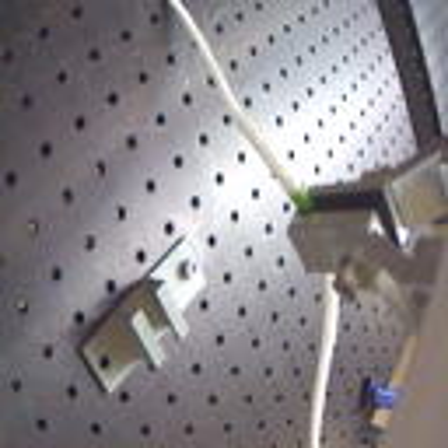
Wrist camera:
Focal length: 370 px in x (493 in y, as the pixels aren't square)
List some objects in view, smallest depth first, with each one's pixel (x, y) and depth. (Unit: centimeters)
1. silver metal bracket: [134, 334]; 20.5 cm
2. blue plastic part: [383, 397]; 38.3 cm

